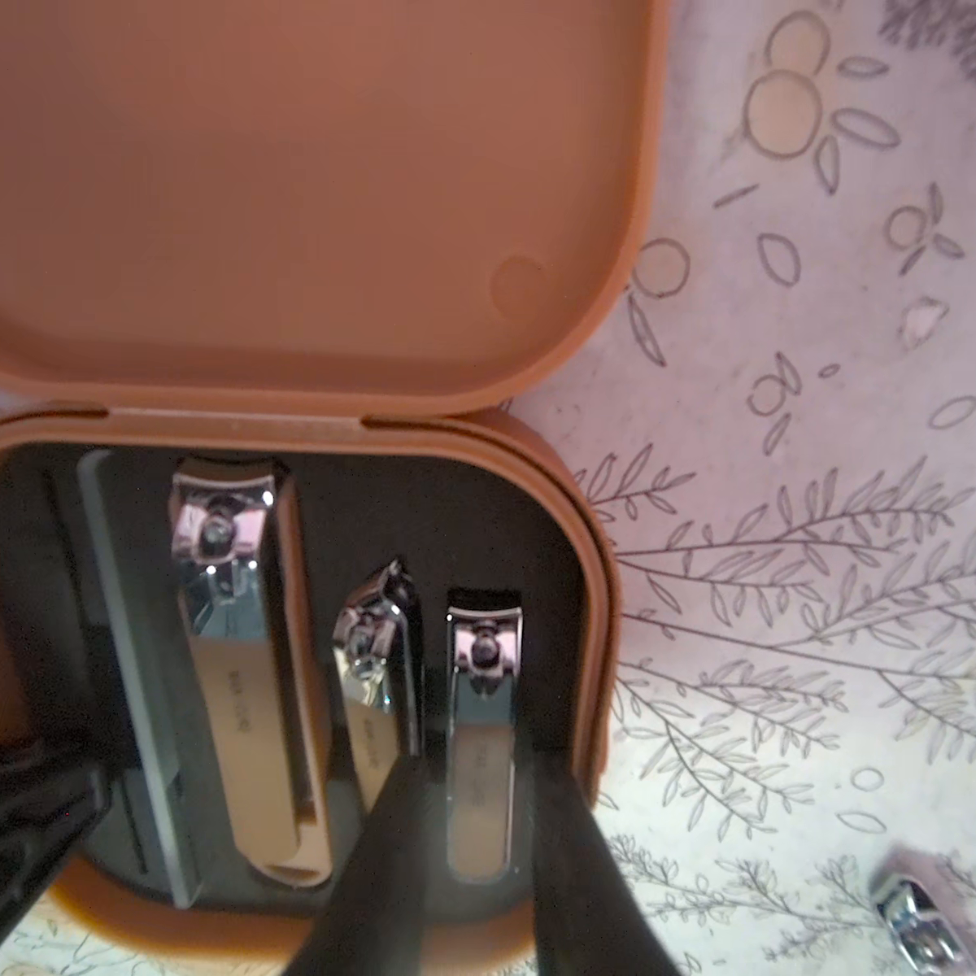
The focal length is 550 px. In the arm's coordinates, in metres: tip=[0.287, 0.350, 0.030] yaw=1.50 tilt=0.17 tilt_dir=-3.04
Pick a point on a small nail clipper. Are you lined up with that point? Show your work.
Small nail clipper: pixel (484, 668)
Going straight down, the gripper lands at: (480, 781)
Error right in the image ≈ 0.000 m
Error up in the image ≈ 0.022 m
Image right, in the arm's axes = (cos(yaw), sin(yaw)) = (cos(1.50), sin(1.50)) = (0.071, 0.997)
Image up, in the arm's axes = (-sin(yaw), cos(yaw)) = (-0.997, 0.071)
Move = error right × image right + error up × image up = 0.000 × (0.071, 0.997) + 0.022 × (-0.997, 0.071) = (-0.022, 0.002) m
New position = tip + move = (0.287, 0.350) + (-0.022, 0.002) = (0.265, 0.352) m
Distance to move = √((-0.022)² + 0.002²) = 0.022 m
Lined up (within 0.02 m)? 0.022 ≥ 0.02, so no
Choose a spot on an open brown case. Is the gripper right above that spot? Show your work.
Open brown case: pixel (595, 593)
Going straight down, the gripper lands at: (480, 781)
Error right in the image ≈ 0.016 m
Error up in the image ≈ 0.038 m
Image right, in the arm's axes = (cos(yaw), sin(yaw)) = (cos(1.50), sin(1.50)) = (0.071, 0.997)
Image up, in the arm's axes = (-sin(yaw), cos(yaw)) = (-0.997, 0.071)
Move = error right × image right + error up × image up = 0.016 × (0.071, 0.997) + 0.038 × (-0.997, 0.071) = (-0.037, 0.019) m
New position = tip + move = (0.287, 0.350) + (-0.037, 0.019) = (0.250, 0.369) m
Distance to move = √((-0.037)² + 0.019²) = 0.042 m
Lined up (within 0.02 m)? 0.042 ≥ 0.02, so no
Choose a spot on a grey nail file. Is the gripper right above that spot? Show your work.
Grey nail file: pixel (126, 610)
Going straight down, the gripper lands at: (480, 781)
Error right in the image ≈ -0.059 m
Error up in the image ≈ 0.029 m
Image right, in the arm's axes = (cos(yaw), sin(yaw)) = (cos(1.50), sin(1.50)) = (0.071, 0.997)
Image up, in the arm's axes = (-sin(yaw), cos(yaw)) = (-0.997, 0.071)
Move = error right × image right + error up × image up = -0.059 × (0.071, 0.997) + 0.029 × (-0.997, 0.071) = (-0.033, -0.057) m
New position = tip + move = (0.287, 0.350) + (-0.033, -0.057) = (0.254, 0.293) m
Distance to move = √((-0.033)² + (-0.057)²) = 0.066 m
Lined up (within 0.02 m)? 0.066 ≥ 0.02, so no
